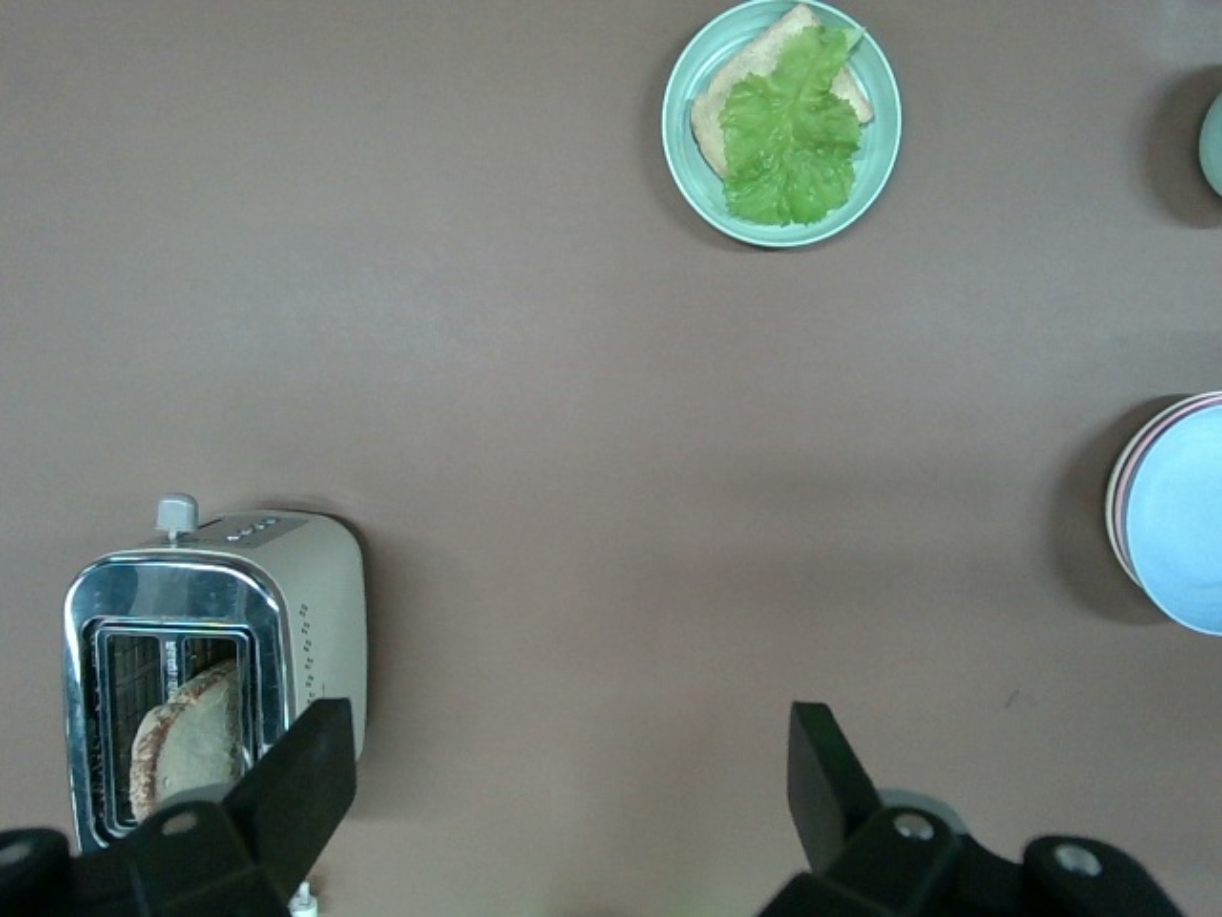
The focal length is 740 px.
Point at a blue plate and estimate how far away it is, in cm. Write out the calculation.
Location: (1188, 520)
Edge pixels: (1173, 426), (1173, 618)
Apparent size = 618 - 426 = 192 px
True size ≈ 16.5 cm
Distance from the camera = focal length · true size / apparent size = 740 · 16.5 / 192 = 63.6 cm
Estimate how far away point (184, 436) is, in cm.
64.6
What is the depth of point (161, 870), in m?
0.094
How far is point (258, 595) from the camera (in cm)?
48.4
